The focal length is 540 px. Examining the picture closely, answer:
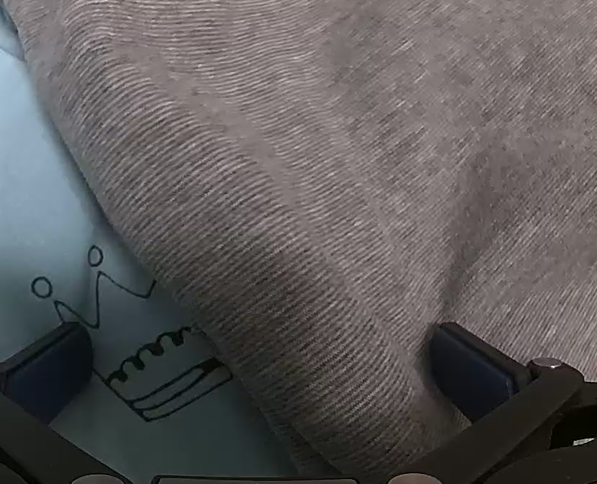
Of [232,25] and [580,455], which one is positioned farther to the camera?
[232,25]

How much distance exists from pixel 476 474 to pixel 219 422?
8.8 centimetres

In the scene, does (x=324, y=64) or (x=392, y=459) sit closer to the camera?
(x=392, y=459)

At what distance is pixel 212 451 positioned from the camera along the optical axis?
137mm

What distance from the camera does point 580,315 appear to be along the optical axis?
149 millimetres

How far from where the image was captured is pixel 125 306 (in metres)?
0.14

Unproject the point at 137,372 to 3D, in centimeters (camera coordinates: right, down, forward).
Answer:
(-4.3, 3.6, 14.0)

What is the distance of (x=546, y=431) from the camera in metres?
0.08

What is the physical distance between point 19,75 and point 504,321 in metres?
0.17

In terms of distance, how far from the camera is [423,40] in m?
0.17

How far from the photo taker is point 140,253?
0.395ft

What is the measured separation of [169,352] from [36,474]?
82 millimetres

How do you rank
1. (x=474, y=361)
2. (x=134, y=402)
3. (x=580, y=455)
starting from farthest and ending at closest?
(x=134, y=402)
(x=474, y=361)
(x=580, y=455)

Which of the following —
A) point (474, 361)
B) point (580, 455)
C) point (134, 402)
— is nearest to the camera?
point (580, 455)

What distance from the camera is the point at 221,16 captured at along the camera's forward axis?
0.14 metres

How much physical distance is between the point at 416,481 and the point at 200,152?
80 mm

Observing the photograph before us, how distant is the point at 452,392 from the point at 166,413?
0.245 feet

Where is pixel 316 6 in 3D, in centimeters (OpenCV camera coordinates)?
(0.7, -7.5, 16.1)

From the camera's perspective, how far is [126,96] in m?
0.11

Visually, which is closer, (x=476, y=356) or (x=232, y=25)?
(x=476, y=356)

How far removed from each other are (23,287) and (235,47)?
0.297 ft

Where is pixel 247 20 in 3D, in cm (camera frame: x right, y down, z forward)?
(-1.4, -6.4, 14.6)

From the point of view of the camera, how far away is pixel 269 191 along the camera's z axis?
117mm
